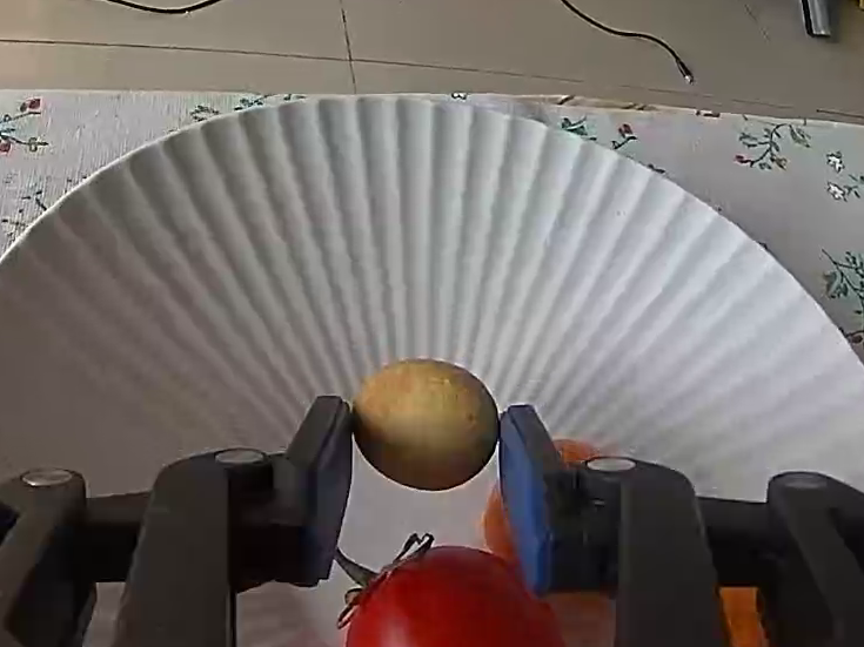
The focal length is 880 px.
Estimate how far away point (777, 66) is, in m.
1.06
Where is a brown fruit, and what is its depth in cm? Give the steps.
Location: (427, 423)
Edges: (425, 358), (425, 491)
Size in the image = 491 - 358 = 133 px
Actual size ~ 2.3 cm
Depth = focal length * actual size / size in the image = 880 * 2.3 / 133 = 15.2 cm
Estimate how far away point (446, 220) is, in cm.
21.5
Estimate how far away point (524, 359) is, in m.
0.21
